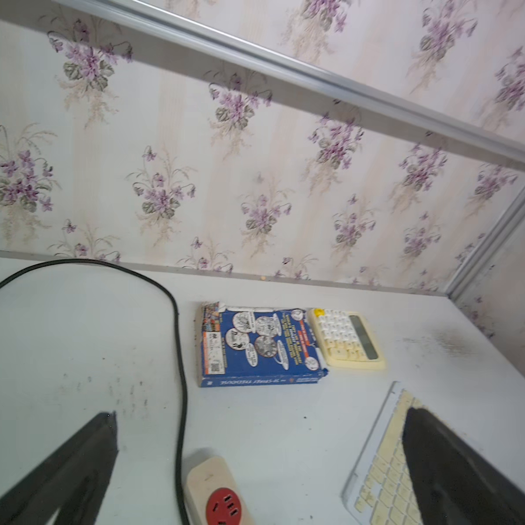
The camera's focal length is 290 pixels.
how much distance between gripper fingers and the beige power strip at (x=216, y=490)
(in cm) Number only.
27.8
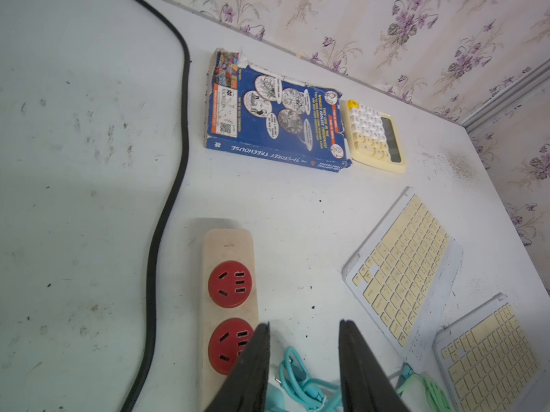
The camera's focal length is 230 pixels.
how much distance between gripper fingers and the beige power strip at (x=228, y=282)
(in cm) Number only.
12.4
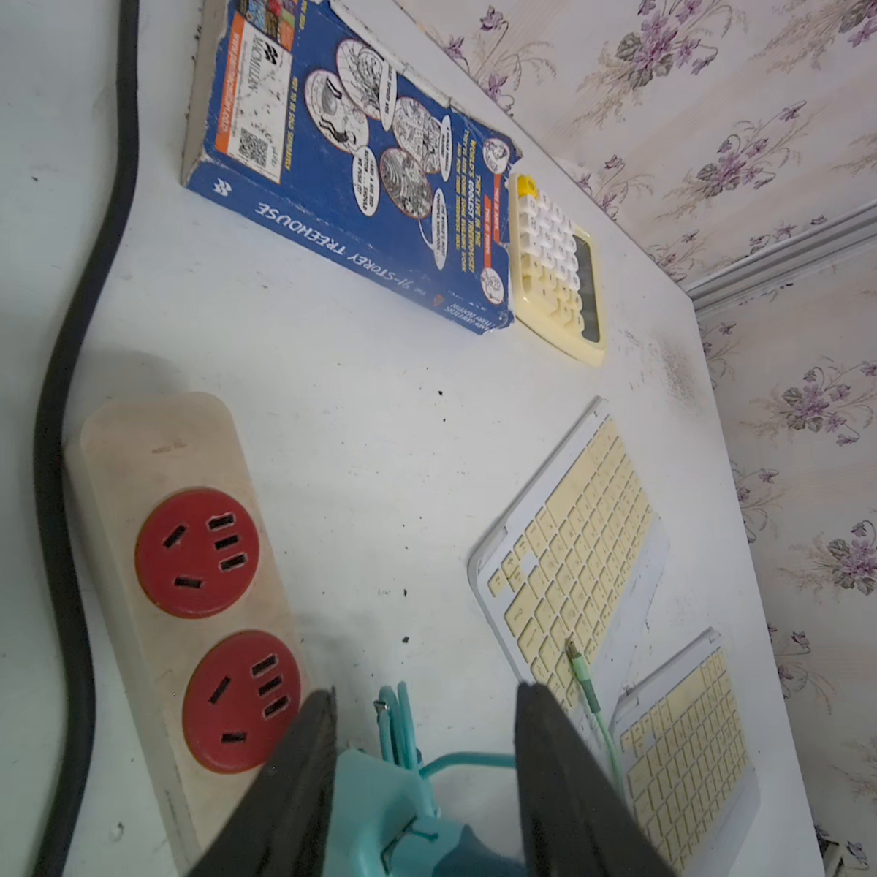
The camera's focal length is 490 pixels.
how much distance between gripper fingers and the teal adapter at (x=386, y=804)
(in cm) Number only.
4.8
